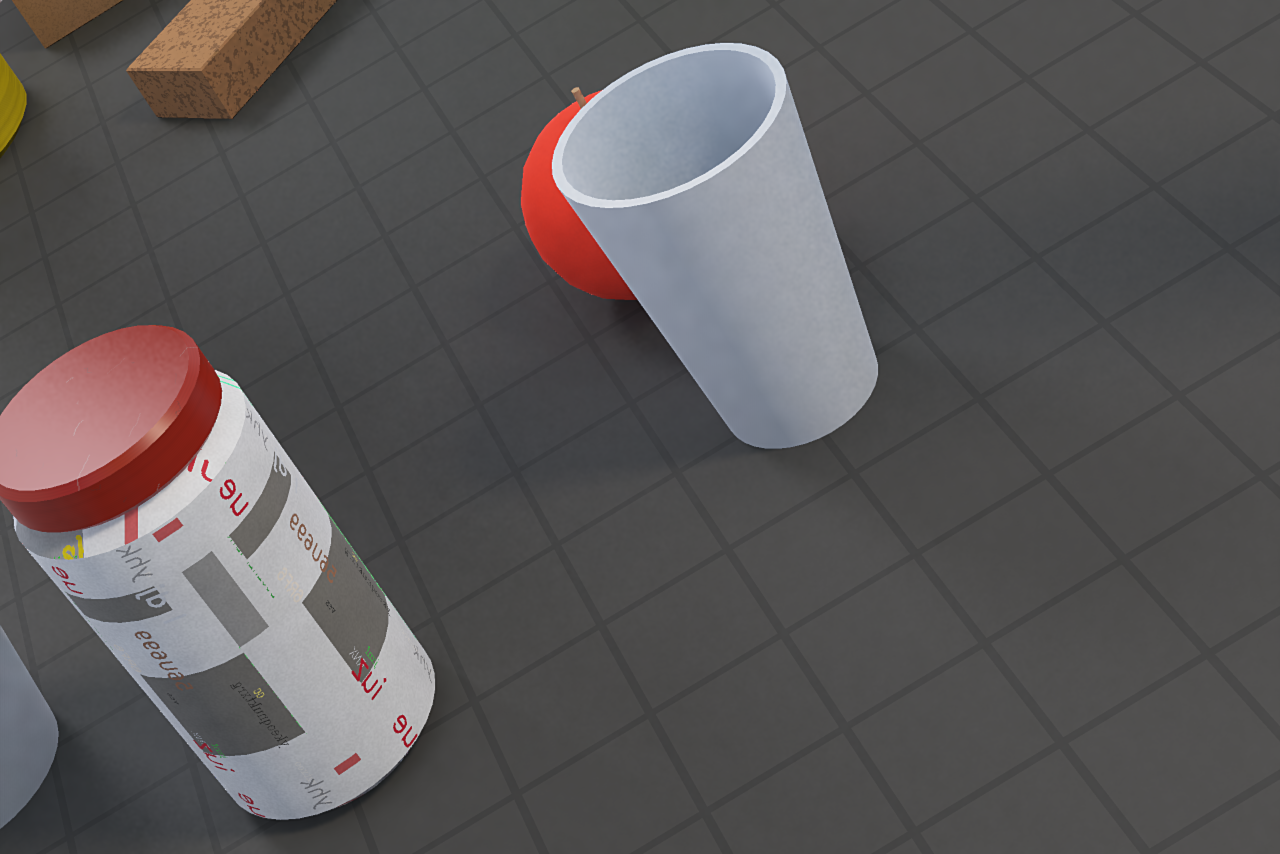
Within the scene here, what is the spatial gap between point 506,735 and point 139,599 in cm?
11.1

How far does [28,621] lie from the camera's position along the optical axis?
0.775 metres

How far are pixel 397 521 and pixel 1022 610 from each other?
21.7 cm

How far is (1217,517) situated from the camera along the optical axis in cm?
59.7

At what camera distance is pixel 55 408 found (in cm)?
59.8

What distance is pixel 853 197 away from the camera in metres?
0.758

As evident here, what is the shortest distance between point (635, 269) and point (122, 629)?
0.164 m

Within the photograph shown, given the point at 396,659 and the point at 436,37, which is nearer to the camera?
the point at 396,659

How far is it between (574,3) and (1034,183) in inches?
10.37

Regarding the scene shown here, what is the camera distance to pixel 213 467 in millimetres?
585

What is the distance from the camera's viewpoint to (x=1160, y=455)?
0.621 m

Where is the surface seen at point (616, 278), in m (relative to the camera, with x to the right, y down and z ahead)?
(-0.007, -0.046, 0.734)

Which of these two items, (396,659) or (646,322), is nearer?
(396,659)

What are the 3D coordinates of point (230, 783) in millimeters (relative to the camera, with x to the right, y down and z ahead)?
(-111, 97, 645)

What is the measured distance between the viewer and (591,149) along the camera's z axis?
0.661 meters

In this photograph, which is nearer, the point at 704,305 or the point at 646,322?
the point at 704,305

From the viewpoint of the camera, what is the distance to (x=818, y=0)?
85.3cm

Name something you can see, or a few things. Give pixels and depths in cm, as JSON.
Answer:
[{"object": "cup", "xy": [725, 237], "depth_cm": 62.5}]
